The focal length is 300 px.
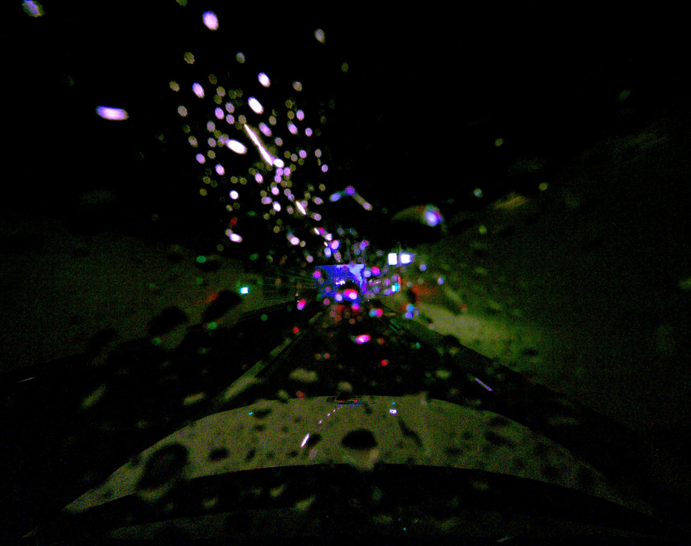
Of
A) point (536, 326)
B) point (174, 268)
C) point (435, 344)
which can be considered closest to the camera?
point (536, 326)

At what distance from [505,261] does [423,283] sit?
217 inches

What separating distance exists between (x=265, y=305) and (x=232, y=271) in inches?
244

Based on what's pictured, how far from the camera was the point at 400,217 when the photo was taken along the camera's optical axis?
14648 millimetres

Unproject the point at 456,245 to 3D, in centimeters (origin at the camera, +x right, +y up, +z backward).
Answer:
(277, 68, -740)

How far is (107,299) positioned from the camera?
25.3 feet

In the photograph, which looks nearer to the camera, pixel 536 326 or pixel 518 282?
pixel 536 326

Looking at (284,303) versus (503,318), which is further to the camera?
(284,303)

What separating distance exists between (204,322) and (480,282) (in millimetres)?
10906

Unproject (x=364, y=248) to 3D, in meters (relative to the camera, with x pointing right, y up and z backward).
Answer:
(1.84, 2.34, -28.96)

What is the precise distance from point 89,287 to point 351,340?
6618mm

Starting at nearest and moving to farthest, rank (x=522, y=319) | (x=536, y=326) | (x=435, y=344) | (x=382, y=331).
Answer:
(x=536, y=326) → (x=522, y=319) → (x=435, y=344) → (x=382, y=331)

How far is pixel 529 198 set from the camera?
4.47m

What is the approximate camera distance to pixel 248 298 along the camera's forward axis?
1793 cm

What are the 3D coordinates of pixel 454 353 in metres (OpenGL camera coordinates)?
(2.29, -1.68, -6.18)

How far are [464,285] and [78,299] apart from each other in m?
9.00

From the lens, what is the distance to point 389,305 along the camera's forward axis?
19310 mm

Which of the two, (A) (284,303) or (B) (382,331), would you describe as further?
(A) (284,303)

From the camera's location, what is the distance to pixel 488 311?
588cm

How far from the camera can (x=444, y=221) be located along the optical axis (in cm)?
820

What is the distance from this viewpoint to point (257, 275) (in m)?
19.7

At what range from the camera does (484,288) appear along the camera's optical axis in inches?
239

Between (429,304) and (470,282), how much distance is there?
3570 mm
